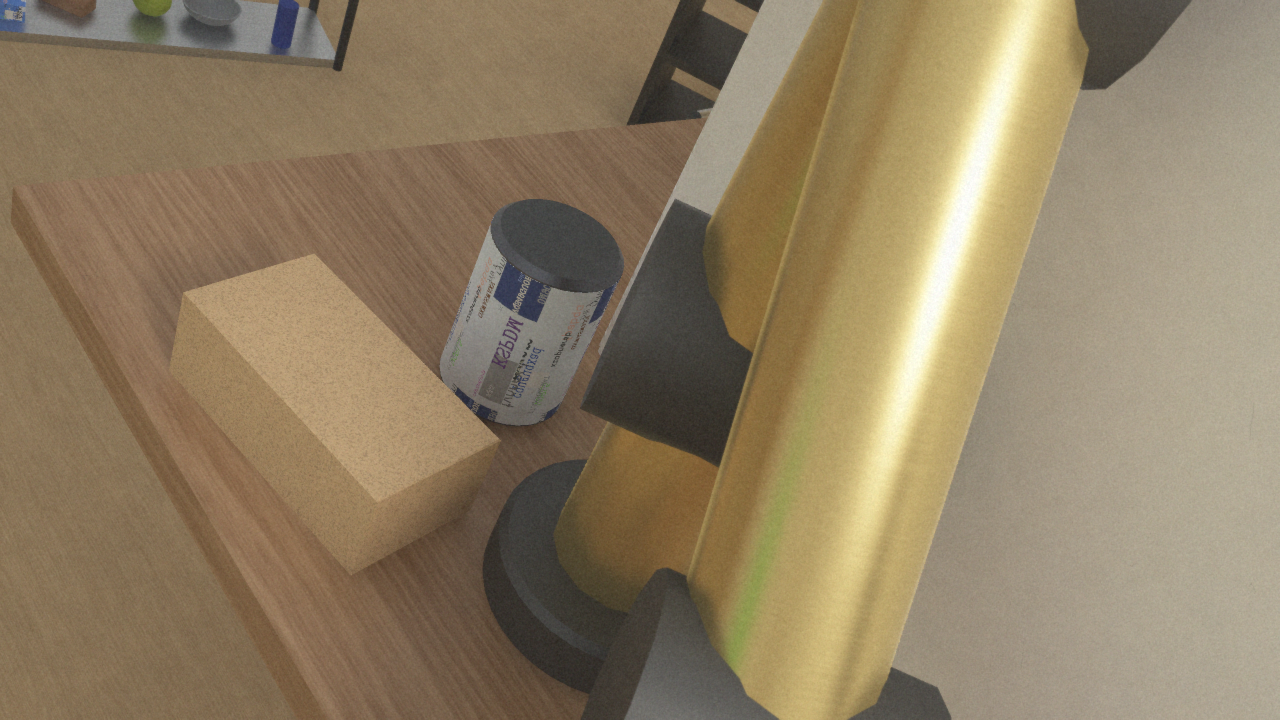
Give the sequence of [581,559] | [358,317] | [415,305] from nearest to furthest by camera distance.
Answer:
[581,559], [358,317], [415,305]

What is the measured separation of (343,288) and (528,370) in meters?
0.105

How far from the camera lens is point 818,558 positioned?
1.240 ft

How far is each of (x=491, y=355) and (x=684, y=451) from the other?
0.178 metres

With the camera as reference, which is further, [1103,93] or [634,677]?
[1103,93]

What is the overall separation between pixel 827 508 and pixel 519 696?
0.242 meters

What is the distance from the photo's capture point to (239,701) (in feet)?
4.029

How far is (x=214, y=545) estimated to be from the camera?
572 millimetres

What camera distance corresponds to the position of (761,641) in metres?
0.384

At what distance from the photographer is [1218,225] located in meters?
0.413

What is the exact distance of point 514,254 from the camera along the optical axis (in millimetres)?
618

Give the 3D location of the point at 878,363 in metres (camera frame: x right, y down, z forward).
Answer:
(0.072, 0.001, 0.369)

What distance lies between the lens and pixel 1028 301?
48.1 cm

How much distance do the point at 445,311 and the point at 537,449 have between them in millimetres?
114

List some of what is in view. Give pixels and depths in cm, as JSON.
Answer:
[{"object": "box", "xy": [331, 408], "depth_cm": 56.9}]

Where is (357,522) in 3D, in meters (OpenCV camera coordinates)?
(-0.128, 0.074, 0.555)

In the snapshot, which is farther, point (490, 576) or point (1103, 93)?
point (490, 576)

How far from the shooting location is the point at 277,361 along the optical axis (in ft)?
1.897
